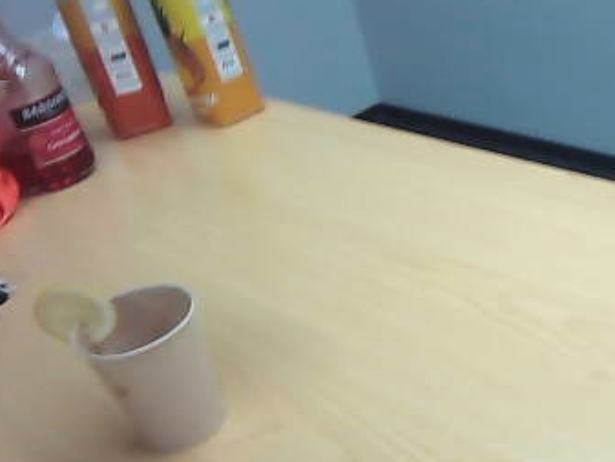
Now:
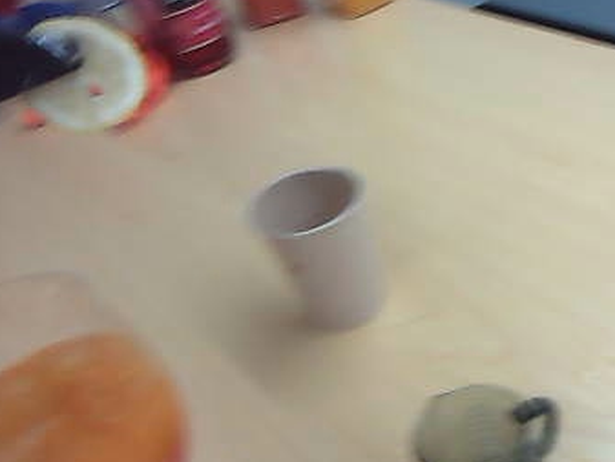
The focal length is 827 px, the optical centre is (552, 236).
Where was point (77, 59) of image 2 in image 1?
out of view
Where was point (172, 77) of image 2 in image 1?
[24, 193]
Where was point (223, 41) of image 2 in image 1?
[84, 153]
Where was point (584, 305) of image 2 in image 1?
[429, 407]
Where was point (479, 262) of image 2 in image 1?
[326, 369]
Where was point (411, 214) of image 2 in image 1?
[262, 323]
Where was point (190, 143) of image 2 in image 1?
[39, 260]
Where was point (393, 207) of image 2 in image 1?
[244, 317]
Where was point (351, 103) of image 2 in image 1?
[211, 212]
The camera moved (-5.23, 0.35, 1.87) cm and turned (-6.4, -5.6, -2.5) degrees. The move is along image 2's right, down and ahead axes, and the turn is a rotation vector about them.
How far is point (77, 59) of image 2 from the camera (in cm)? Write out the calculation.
In image 1: out of view, so can't triangulate
Estimated depth ≈ 34.0 cm
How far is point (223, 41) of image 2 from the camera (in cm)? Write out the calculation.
In image 1: (84, 153)
Lens distortion: small
With the camera's turn undone = (84, 153) rotated by (6.4, 5.6, 2.5) degrees = (184, 46)
Disparity in x = 184 - 223 = -39 px
Pixels from centre = 184 - 552 = -368 px
Depth = (focal length * move right - pixels from centre * move ahead) / disparity = (827 * (-5.23) - (-368) * 1.87) / (-39) = (-4325.21 - (-688.16)) / (-39) = -3637.05 / (-39) = 93.3 cm
